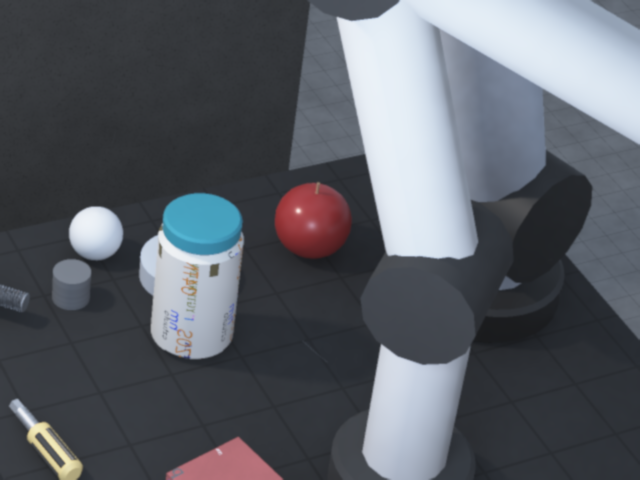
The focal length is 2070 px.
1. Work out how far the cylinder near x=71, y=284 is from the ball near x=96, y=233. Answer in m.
0.06
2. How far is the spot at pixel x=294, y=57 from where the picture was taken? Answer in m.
2.15
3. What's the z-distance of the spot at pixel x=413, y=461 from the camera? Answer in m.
1.45
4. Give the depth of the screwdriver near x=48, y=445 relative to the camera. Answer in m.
1.47
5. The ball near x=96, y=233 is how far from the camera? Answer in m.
1.64
